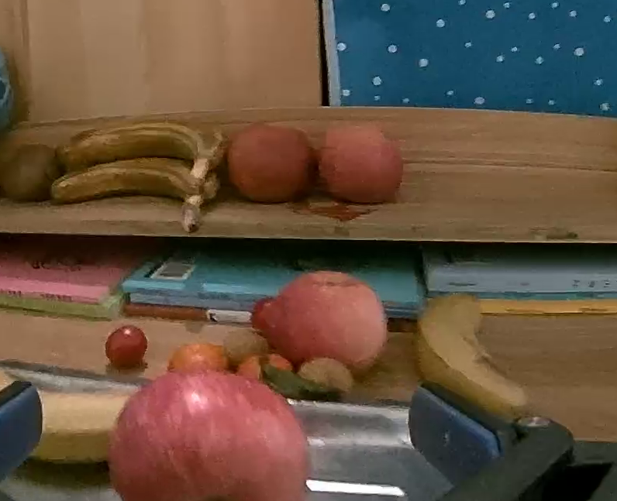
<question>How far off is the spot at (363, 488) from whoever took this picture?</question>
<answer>Around 22.1 centimetres</answer>
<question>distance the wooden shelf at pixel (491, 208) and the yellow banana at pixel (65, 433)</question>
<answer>Around 32.5 centimetres</answer>
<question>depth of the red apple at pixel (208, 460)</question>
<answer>Around 16.2 centimetres</answer>
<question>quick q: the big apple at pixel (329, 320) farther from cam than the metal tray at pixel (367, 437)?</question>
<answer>Yes</answer>
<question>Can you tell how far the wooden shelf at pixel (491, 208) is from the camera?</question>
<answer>Around 41.3 centimetres</answer>
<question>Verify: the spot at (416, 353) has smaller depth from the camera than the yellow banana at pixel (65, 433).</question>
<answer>No</answer>
